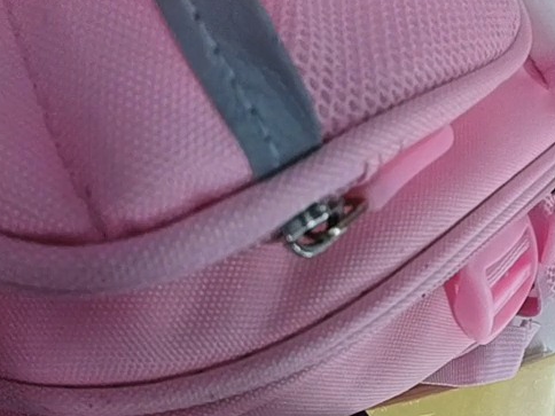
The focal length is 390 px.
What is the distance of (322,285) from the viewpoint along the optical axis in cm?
6.2

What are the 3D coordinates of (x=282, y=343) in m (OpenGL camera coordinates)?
(0.001, -0.022, -0.062)

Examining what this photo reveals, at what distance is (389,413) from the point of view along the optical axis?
133 mm

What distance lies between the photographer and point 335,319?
0.210 feet

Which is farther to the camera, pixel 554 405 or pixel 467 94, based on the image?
pixel 554 405

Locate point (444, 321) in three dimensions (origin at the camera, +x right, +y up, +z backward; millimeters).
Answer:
(42, -29, -90)

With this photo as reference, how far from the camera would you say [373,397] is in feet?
0.27

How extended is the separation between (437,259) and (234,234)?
4.0 centimetres

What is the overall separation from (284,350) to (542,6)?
4.44 inches

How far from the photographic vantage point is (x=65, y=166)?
0.160 feet

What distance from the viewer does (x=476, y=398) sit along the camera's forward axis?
0.15m

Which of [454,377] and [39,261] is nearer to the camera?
[39,261]

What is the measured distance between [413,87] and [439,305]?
2.21 inches

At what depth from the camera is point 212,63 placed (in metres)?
0.05

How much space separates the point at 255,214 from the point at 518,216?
71 mm

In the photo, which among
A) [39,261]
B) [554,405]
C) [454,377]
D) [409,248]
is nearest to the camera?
[39,261]

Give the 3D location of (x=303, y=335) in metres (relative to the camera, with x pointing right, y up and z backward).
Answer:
(0.004, -0.021, -0.063)

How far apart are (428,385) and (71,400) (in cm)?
13.7

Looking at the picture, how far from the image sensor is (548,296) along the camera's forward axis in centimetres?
12.7

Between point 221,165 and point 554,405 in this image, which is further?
point 554,405

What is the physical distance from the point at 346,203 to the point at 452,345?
0.213 ft

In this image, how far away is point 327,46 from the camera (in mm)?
52

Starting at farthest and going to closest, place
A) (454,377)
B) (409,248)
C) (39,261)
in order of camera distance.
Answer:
(454,377) → (409,248) → (39,261)
